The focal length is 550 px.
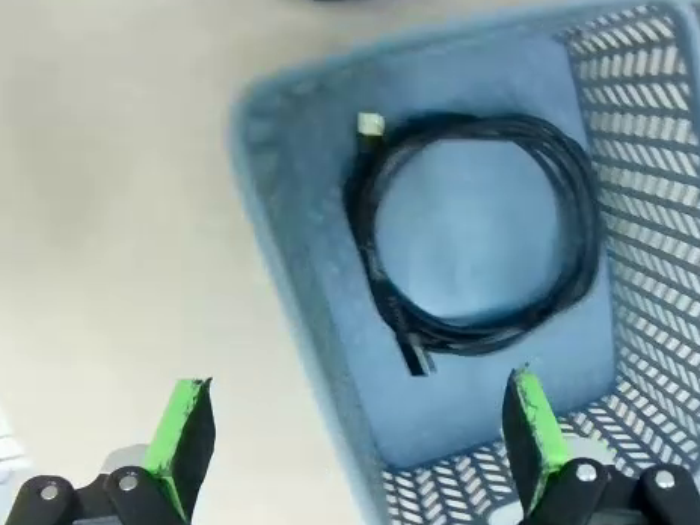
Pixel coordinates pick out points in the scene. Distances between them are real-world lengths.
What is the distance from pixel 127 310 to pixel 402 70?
0.236 metres

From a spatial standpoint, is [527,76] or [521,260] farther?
[521,260]

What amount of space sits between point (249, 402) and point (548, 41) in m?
0.319

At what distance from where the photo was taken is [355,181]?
33.0 cm

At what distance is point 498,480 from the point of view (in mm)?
365

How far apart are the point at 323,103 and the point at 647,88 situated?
0.621ft

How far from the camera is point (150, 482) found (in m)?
0.090

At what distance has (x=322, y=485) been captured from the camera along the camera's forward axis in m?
0.405

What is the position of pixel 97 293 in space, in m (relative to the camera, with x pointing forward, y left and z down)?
(0.339, 0.169, 0.022)

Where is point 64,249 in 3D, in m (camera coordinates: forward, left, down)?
(0.328, 0.189, -0.007)

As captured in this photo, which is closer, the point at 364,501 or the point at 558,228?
the point at 364,501

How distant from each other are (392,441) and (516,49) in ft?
0.950

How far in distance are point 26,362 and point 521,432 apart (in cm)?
36.2

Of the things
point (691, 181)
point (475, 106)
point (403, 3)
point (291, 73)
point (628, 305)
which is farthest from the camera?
point (628, 305)

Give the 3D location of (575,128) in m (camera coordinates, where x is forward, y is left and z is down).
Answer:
(0.338, -0.152, -0.088)

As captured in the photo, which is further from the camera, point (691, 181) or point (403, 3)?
point (403, 3)

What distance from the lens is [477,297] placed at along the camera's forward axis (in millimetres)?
367

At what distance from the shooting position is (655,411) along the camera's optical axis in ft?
1.129

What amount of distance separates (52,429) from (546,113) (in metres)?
0.426

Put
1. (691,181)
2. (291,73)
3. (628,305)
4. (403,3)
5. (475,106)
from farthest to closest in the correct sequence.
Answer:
1. (628,305)
2. (475,106)
3. (403,3)
4. (691,181)
5. (291,73)

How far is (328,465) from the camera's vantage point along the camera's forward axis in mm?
400

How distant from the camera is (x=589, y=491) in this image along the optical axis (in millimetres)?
86

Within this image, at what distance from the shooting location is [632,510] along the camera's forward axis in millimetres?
83
